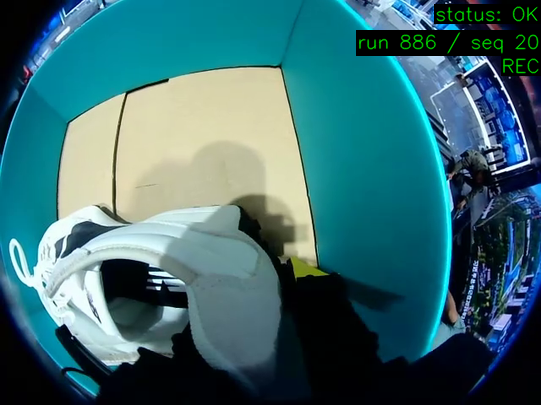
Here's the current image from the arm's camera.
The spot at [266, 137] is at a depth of 0.178 m.
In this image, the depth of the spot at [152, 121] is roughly 0.155 m.
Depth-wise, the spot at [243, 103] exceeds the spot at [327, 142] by 0.050 m.
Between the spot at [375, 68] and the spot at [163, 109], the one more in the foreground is the spot at [375, 68].
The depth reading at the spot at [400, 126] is 0.061 m.
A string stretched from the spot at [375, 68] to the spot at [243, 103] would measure 0.148 m.
